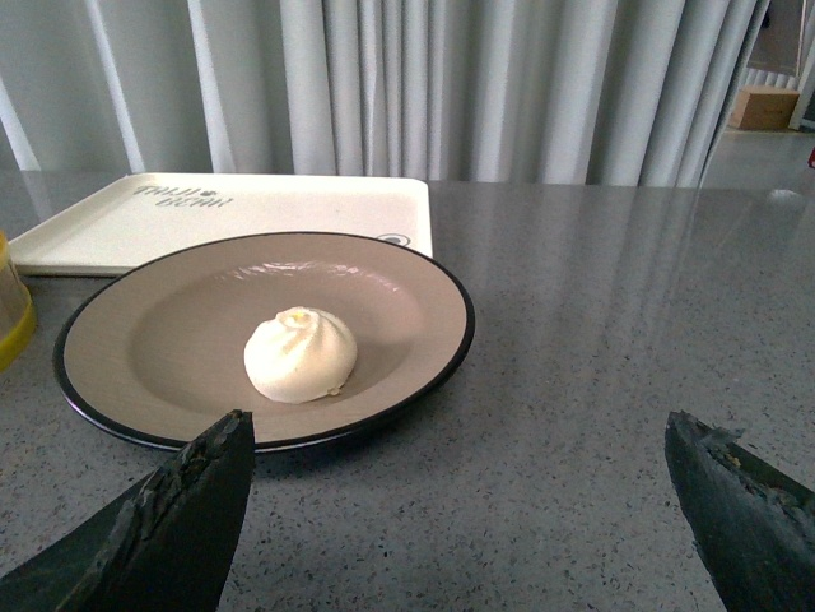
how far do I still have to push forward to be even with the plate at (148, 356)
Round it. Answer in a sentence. The axial distance from the jaws to the plate at (148, 356) is 15 cm.
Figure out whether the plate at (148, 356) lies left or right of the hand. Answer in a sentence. With respect to the fingers, the plate at (148, 356) is located on the left.
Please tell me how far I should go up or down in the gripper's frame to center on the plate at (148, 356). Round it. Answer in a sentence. In gripper coordinates, the vertical correction needed to align with the plate at (148, 356) is 9 cm down.
